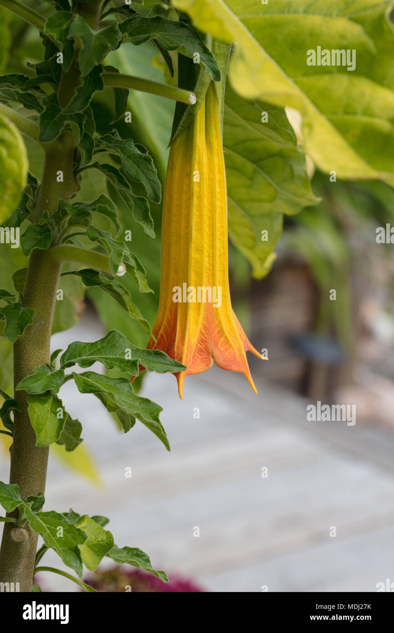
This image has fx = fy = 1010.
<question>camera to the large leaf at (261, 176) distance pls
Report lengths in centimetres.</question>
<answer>Around 68.0 cm</answer>
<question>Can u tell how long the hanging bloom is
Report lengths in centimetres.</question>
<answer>Around 16.8 cm</answer>
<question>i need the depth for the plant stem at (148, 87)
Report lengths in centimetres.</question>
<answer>Around 51.6 cm</answer>
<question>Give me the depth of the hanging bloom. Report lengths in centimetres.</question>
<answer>Around 53.6 cm</answer>
